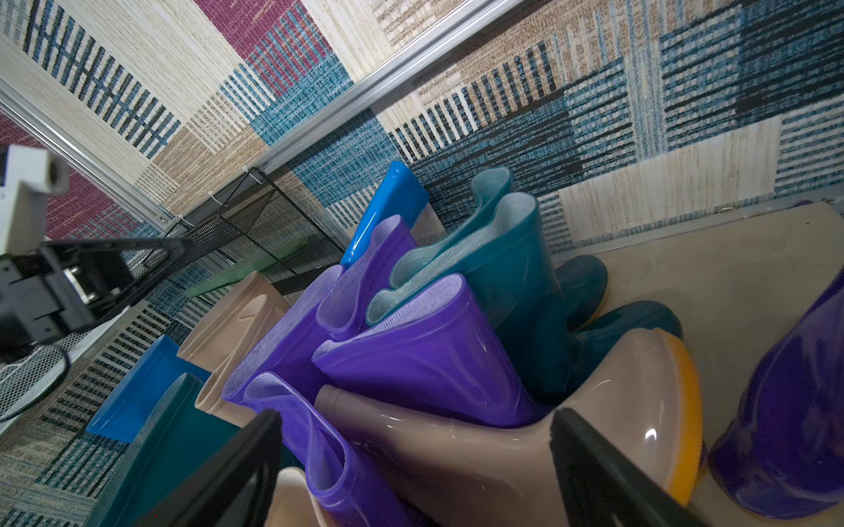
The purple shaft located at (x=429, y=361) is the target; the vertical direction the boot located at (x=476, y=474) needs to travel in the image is up.
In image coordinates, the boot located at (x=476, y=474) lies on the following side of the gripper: right.
